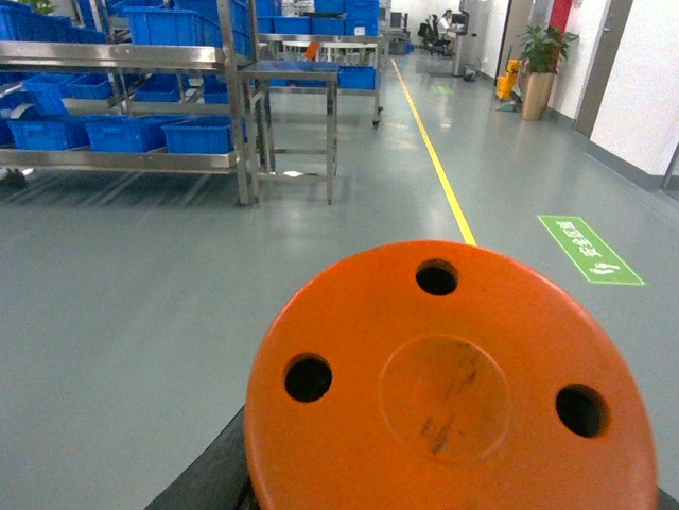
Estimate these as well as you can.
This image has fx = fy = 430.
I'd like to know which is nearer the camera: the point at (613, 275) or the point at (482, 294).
point at (482, 294)

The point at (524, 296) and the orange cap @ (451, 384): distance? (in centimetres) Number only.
2.2

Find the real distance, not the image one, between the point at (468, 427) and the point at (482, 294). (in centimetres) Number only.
2.5

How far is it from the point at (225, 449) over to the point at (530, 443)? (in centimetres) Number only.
5.3

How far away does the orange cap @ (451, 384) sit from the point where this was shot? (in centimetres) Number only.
7.4

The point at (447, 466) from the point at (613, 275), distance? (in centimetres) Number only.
237.9

